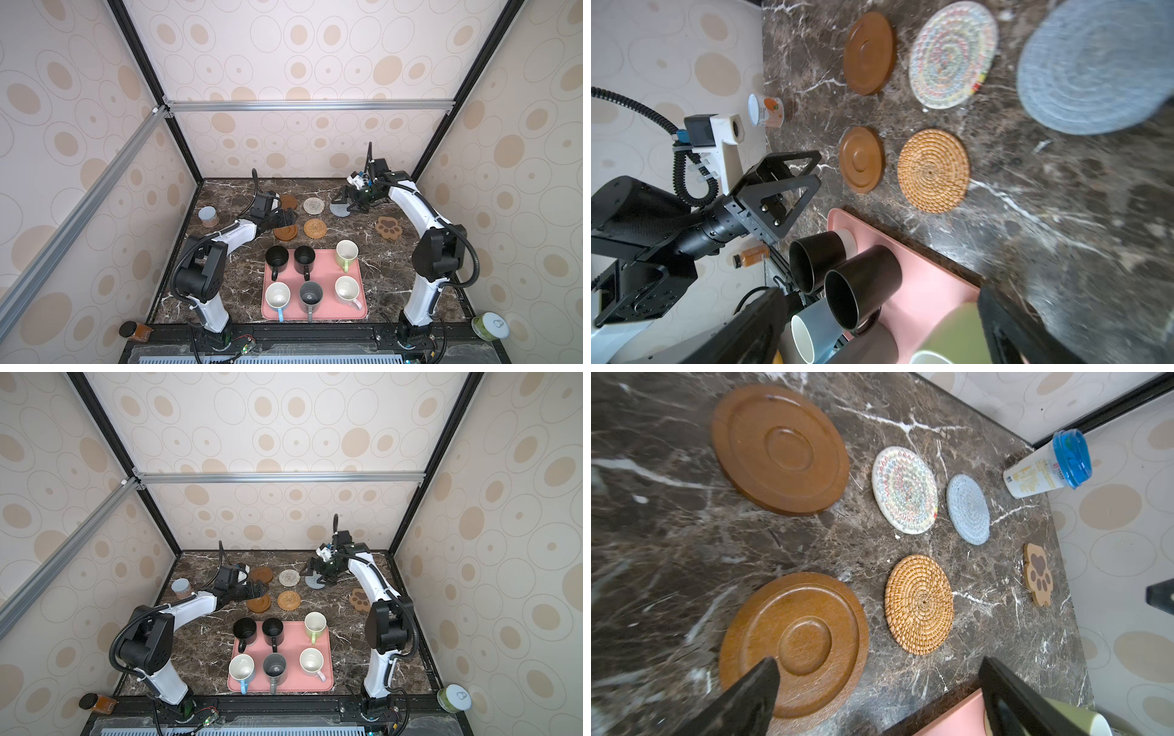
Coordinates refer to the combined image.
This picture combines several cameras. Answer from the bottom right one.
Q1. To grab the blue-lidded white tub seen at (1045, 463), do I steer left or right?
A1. Right

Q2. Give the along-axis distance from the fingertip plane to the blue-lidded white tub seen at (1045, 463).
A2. 0.318 meters

